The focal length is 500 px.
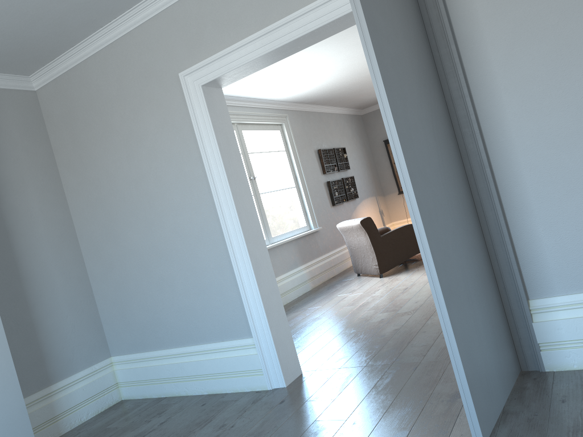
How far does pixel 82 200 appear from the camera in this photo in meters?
4.10

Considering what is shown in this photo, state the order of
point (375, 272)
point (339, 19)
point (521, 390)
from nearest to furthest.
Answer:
point (521, 390) < point (339, 19) < point (375, 272)

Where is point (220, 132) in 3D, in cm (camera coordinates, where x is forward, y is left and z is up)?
(338, 48, 56)

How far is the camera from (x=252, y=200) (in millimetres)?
3511

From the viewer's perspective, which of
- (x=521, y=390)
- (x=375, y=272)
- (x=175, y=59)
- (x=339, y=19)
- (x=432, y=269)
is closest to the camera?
(x=432, y=269)

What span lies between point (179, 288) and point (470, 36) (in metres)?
2.53

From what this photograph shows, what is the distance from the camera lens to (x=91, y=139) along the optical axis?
3939mm

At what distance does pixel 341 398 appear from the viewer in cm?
289

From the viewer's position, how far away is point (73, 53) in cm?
383

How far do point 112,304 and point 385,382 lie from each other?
2.33 metres

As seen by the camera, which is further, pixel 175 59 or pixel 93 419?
pixel 93 419

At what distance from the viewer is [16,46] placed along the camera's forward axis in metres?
3.52

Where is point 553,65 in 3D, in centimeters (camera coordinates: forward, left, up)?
(233, -121, 69)

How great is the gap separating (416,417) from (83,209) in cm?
303

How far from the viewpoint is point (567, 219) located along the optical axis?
239 centimetres

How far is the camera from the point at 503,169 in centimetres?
250

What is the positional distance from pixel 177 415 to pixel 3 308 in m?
1.45

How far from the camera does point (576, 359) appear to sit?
242 centimetres

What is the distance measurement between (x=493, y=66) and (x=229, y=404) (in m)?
2.55

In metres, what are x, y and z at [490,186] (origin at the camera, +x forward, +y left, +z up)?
(2.50, -0.99, 0.14)

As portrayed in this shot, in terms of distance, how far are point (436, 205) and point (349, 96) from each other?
22.0 feet

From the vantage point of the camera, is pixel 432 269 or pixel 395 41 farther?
pixel 395 41

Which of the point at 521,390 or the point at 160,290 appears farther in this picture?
the point at 160,290
